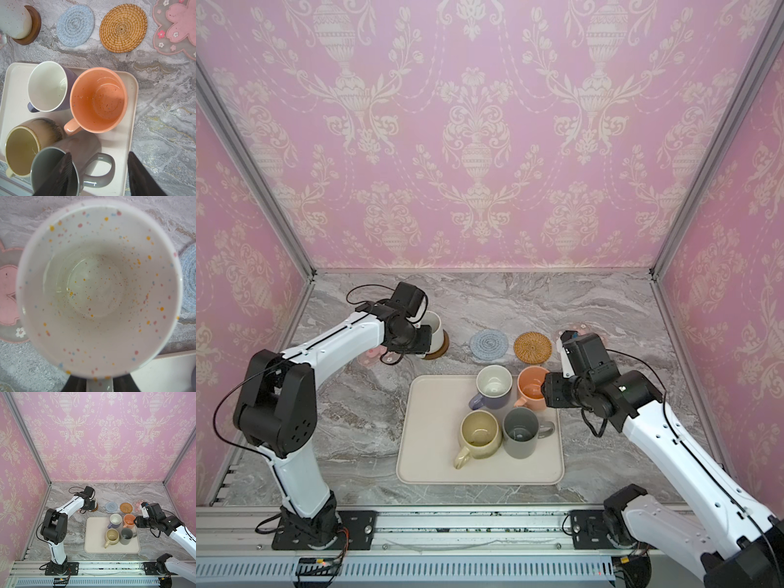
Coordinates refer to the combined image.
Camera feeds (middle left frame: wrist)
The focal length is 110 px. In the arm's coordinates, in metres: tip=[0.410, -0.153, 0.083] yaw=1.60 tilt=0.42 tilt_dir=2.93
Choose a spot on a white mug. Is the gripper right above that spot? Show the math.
White mug: at (97, 289)
Where the gripper would land: (99, 355)
Error right in the image ≈ 0.005 m
Error up in the image ≈ 0.052 m
Image right, in the arm's axes = (cos(yaw), sin(yaw)) = (cos(1.60), sin(1.60)) = (-0.029, 1.000)
Image up, in the arm's axes = (-sin(yaw), cos(yaw)) = (-1.000, -0.029)
Move = error right × image right + error up × image up = 0.005 × (-0.029, 1.000) + 0.052 × (-1.000, -0.029) = (-0.052, 0.003) m
Goal = tip + move = (0.410, -0.153) + (-0.052, 0.003) = (0.358, -0.150) m
Distance to move = √((-0.052)² + 0.003²) = 0.052 m
Lined up (within 0.02 m)? 0.052 ≥ 0.02, so no
